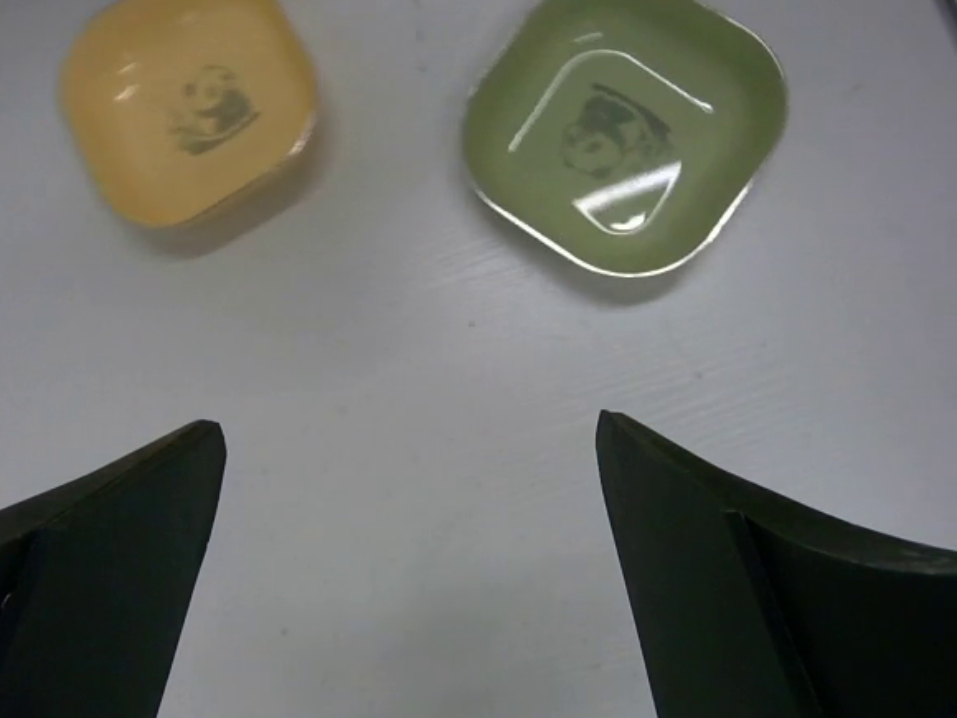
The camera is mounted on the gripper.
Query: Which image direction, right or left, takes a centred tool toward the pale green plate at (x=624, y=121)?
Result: Right.
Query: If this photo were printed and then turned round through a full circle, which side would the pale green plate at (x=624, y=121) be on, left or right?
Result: Right.
